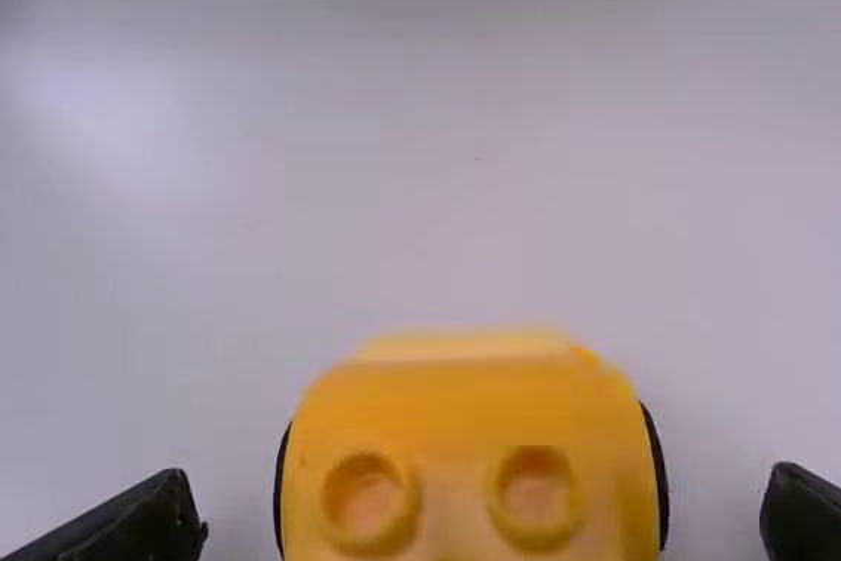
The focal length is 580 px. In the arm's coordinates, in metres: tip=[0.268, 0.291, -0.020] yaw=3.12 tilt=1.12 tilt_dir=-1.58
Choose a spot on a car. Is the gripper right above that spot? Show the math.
Car: pixel (467, 518)
Spot straight below the gripper: (480, 499)
Error right in the image ≈ -0.002 m
Error up in the image ≈ -0.009 m
Image right, in the arm's axes = (cos(yaw), sin(yaw)) = (cos(3.12), sin(3.12)) = (-1.000, 0.022)
Image up, in the arm's axes = (-sin(yaw), cos(yaw)) = (-0.022, -1.000)
Move = error right × image right + error up × image up = -0.002 × (-1.000, 0.022) + (-0.009) × (-0.022, -1.000) = (0.002, 0.009) m
New position = tip + move = (0.268, 0.291) + (0.002, 0.009) = (0.270, 0.300) m
Distance to move = √(0.002² + 0.009²) = 0.009 m
Lined up (within 0.02 m)? 0.009 < 0.02, so yes
